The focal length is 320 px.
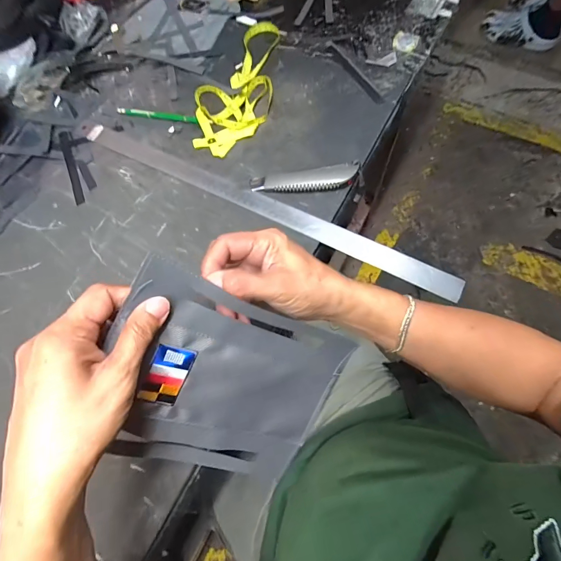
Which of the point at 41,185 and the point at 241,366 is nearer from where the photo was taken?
the point at 241,366

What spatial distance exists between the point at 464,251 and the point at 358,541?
4.199 feet

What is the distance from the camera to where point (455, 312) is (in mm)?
308

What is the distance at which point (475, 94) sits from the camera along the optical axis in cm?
159.0

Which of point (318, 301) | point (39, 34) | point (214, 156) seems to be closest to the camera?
point (318, 301)

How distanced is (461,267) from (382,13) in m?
1.000

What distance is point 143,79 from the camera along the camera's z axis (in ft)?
1.763

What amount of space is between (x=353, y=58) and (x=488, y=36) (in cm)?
137.1

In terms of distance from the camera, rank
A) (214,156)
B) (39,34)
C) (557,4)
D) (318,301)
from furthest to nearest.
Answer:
(557,4), (39,34), (214,156), (318,301)

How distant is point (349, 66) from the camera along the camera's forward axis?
510 mm

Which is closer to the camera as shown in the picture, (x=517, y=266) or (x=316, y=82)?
(x=316, y=82)

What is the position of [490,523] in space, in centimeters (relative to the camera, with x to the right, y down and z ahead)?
(14.6, 17.0, 22.0)

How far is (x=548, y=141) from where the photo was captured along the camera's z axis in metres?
1.557

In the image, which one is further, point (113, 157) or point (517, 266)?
point (517, 266)

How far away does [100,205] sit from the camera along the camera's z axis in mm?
465

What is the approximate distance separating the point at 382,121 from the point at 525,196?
138.6 centimetres

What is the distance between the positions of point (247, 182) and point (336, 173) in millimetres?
125

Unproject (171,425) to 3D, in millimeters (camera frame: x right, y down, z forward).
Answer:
(-92, 123, 269)

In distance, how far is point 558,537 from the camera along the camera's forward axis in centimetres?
18.5

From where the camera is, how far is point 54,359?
184mm

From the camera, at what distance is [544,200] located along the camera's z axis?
1.429m

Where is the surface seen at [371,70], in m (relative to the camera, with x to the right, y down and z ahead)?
(0.145, -0.334, 0.503)

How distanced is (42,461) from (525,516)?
30.1cm
